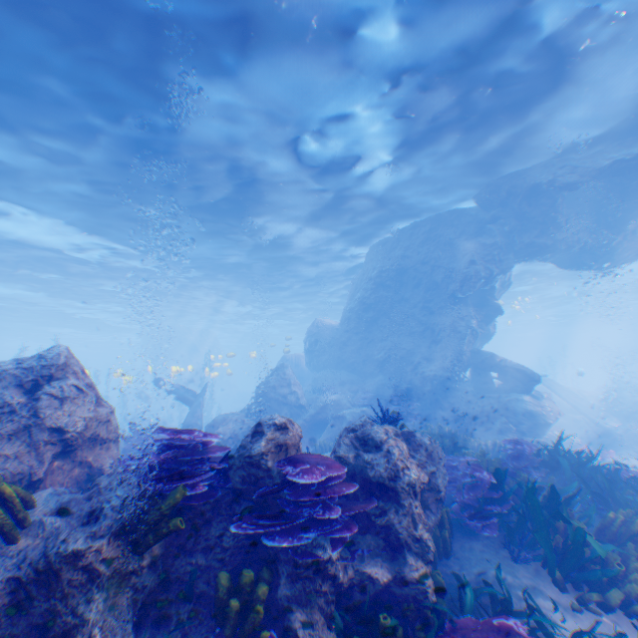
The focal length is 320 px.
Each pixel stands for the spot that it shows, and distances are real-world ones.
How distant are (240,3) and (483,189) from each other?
1202 cm

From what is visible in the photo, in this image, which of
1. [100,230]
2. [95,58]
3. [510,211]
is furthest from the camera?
[100,230]

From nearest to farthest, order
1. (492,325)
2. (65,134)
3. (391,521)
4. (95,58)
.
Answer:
(391,521) < (95,58) < (65,134) < (492,325)

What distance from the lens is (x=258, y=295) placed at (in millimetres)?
32406

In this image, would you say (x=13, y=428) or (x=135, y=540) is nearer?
(x=135, y=540)

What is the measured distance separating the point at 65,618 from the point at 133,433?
10.5 m

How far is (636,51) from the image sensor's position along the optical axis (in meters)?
8.79

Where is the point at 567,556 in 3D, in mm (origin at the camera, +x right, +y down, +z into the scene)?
(3600, 3441, 4617)

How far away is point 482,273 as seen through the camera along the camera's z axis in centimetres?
1547

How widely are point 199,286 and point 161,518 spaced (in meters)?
27.4

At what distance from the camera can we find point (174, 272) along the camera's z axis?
82.5ft

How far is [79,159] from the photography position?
12.4 m

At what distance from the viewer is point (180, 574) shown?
3805 millimetres

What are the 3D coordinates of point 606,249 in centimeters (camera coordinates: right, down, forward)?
(1409, -340, 1563)

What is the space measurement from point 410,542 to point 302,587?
61.5 inches

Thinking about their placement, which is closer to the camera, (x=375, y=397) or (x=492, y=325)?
(x=375, y=397)

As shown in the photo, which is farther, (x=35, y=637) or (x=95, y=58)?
(x=95, y=58)

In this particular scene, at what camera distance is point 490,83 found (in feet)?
31.6

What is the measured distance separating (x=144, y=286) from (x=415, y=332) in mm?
23753

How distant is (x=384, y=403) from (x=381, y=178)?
11434 mm

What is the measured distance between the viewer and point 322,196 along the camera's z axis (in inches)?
604

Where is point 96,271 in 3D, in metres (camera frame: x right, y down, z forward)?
(-17.10, -3.63, 24.48)

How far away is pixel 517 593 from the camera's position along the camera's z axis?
4.68 m
